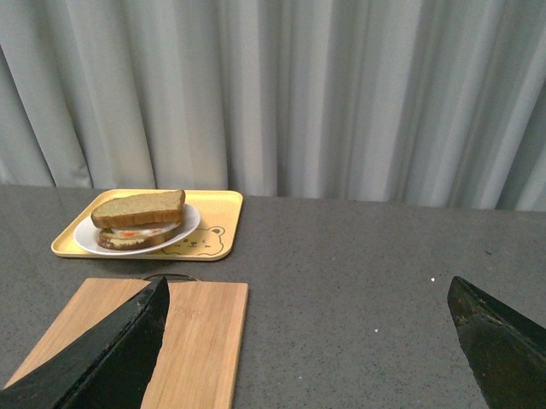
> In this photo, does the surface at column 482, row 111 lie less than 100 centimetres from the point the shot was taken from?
Yes
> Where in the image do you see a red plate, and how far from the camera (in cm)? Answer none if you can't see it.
none
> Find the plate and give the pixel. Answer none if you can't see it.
column 188, row 223
